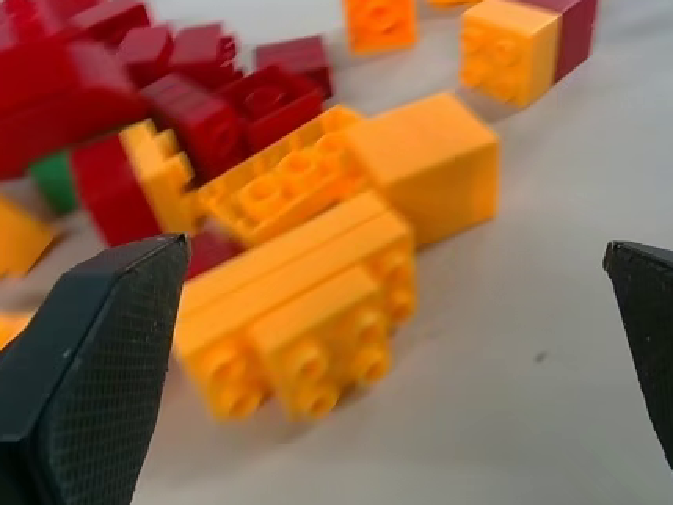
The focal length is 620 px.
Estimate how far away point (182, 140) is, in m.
0.214
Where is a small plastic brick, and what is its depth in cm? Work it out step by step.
Position in the image: (380, 13)
Edge pixels: (346, 15), (415, 8)
Apparent span = √((415 − 346)² + (15 − 8)²) = 69 px
Physical span ≈ 3.1 cm
Depth = focal length × physical span / apparent span = 620 × 3.1 / 69 = 27.9 cm
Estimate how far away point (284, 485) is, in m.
0.140
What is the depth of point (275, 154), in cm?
20.4
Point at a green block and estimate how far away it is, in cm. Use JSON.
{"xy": [52, 174], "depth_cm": 21.6}
